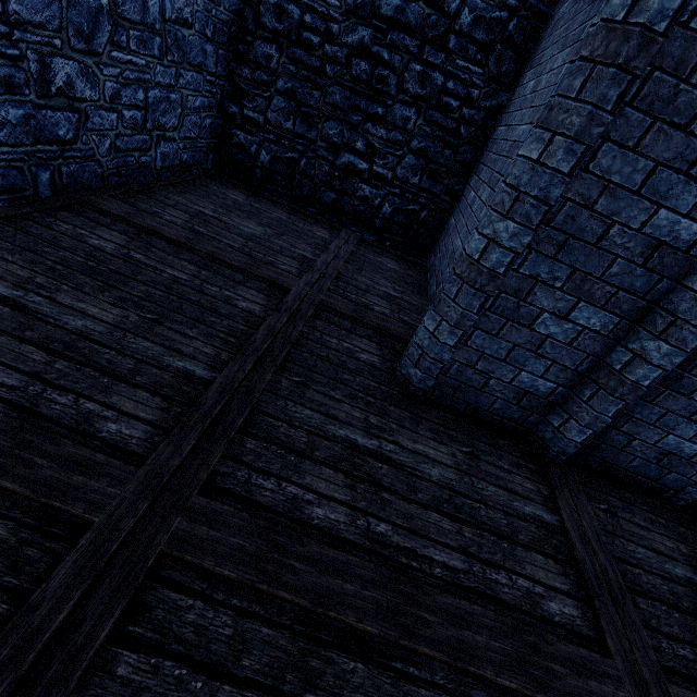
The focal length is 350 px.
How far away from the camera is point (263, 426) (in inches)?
100.0

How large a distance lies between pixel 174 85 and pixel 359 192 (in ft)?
11.1

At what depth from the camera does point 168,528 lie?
179 cm

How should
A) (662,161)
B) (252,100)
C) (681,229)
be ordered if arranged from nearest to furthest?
(662,161) → (681,229) → (252,100)

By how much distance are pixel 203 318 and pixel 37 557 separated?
2066 millimetres

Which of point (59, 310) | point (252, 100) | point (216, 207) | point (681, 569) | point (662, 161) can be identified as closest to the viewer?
point (662, 161)

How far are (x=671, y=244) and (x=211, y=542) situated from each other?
348 centimetres

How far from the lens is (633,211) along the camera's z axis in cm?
237

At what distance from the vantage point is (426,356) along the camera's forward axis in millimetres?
3285

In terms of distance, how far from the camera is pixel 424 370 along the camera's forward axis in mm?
3334

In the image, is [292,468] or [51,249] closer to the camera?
[292,468]

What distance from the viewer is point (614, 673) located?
2012 millimetres

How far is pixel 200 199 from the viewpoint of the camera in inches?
216

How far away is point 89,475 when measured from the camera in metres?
1.84

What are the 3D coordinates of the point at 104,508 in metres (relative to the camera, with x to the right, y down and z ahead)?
(-1.23, 0.80, 1.75)

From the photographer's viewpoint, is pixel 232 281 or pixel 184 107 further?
pixel 184 107

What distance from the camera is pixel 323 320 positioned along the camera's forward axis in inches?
157

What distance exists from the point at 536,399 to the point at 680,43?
2550 millimetres

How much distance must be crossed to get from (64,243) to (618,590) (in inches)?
216

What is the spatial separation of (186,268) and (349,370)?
2106 millimetres

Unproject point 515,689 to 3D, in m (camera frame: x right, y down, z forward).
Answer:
(0.86, 1.76, 1.79)

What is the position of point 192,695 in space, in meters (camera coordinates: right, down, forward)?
(-0.63, 1.39, 1.40)

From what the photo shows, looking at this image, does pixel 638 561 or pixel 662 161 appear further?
pixel 638 561
